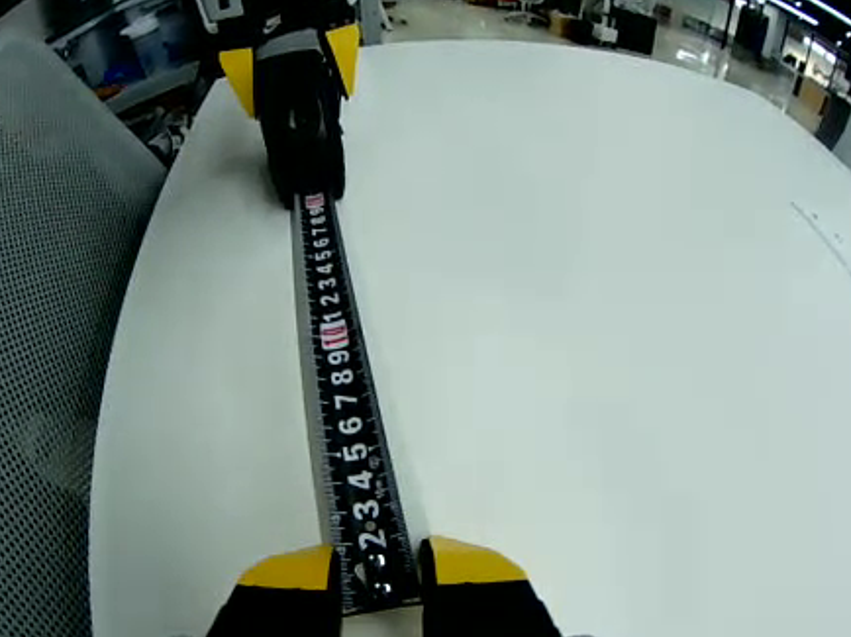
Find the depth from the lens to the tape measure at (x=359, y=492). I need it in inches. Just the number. 4.9
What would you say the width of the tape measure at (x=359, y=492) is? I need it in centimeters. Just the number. 2.5
